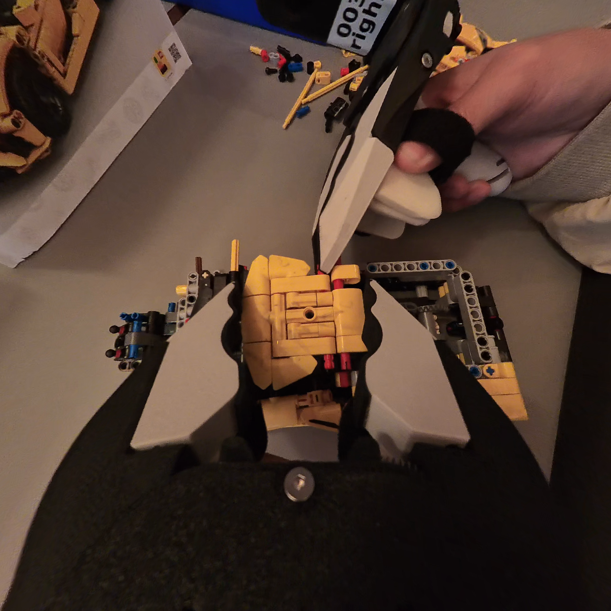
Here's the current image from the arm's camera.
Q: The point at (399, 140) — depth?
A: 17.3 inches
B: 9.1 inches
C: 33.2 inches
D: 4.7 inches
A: D
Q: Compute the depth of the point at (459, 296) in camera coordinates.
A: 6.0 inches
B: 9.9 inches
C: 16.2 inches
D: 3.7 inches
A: A
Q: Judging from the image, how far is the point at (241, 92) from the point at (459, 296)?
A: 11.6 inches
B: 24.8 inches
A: A
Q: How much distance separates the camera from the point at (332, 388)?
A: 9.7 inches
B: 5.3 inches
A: B
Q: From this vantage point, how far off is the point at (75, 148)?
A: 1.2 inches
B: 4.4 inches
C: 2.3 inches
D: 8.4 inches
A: D
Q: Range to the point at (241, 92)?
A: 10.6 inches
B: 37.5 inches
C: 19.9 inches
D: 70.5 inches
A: A
